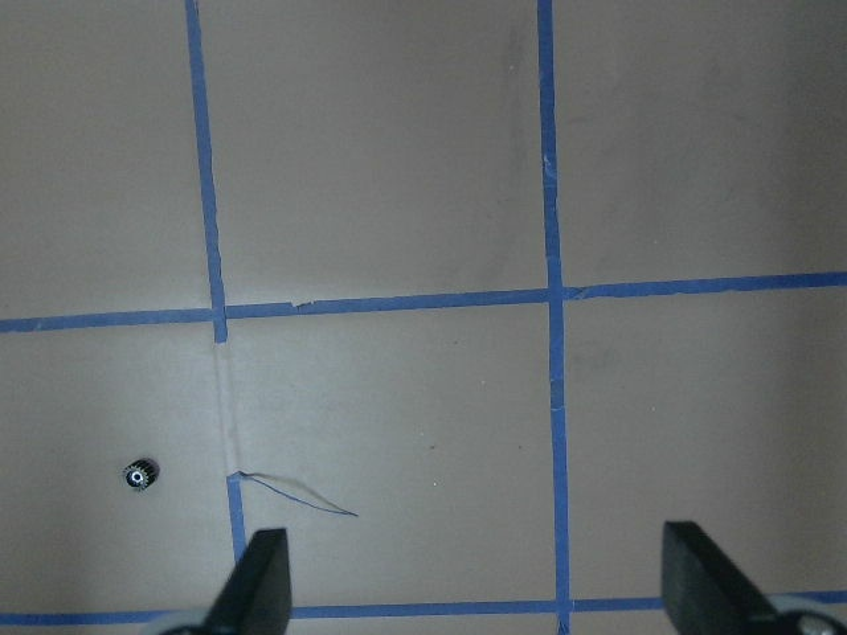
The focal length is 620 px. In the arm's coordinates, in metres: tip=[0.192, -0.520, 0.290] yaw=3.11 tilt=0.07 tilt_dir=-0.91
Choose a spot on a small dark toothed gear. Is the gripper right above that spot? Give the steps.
Small dark toothed gear: pixel (142, 472)
Going straight down, the gripper lands at: (462, 374)
Offset right in the picture ≈ -0.243 m
Offset up in the picture ≈ -0.071 m
Picture right, in the arm's axes = (cos(yaw), sin(yaw)) = (cos(3.11), sin(3.11)) = (-1.000, 0.032)
Picture up, in the arm's axes = (-sin(yaw), cos(yaw)) = (-0.032, -1.000)
Move = offset right * picture right + offset up * picture up = -0.243 * (-1.000, 0.032) + (-0.071) * (-0.032, -1.000) = (0.245, 0.063) m
New position = tip + move = (0.192, -0.520) + (0.245, 0.063) = (0.437, -0.457) m
Distance to move = sqrt(0.245^2 + 0.063^2) = 0.253 m
Lined up (within 0.02 m)? 0.253 >= 0.02, so no
